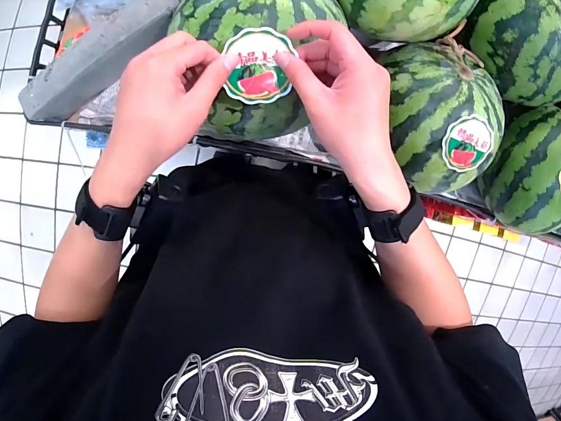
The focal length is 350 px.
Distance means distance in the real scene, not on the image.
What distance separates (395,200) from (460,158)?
13.2 centimetres

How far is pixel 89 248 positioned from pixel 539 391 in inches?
127.92

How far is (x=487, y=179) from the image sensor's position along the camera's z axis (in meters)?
0.47

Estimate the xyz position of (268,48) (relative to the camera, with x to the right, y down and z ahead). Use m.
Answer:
(-0.009, -0.138, 0.274)

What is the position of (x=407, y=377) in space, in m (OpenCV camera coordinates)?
(0.087, 0.110, 0.202)

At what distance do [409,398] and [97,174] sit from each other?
0.28 m

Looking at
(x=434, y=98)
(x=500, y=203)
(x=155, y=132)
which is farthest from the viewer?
(x=500, y=203)

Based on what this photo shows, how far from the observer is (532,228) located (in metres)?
0.43

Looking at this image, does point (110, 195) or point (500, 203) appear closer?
point (110, 195)

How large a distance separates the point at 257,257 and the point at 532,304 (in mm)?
2289

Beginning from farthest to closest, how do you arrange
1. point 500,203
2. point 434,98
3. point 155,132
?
point 500,203
point 434,98
point 155,132

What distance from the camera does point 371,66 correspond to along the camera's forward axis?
242 millimetres

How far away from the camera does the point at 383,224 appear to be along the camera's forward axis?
291mm

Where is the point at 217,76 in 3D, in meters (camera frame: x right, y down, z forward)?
(-0.049, -0.107, 0.258)

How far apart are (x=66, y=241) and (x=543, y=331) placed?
8.972 ft

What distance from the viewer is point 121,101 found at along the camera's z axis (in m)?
0.24

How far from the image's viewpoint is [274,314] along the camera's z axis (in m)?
0.25

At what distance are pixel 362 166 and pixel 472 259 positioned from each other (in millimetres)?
1673

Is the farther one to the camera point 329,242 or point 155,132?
point 329,242

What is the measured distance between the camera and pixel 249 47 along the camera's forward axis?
0.885 feet

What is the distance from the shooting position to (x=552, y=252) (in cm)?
171.7

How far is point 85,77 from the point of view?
372 mm

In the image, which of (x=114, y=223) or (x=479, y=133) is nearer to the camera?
(x=114, y=223)
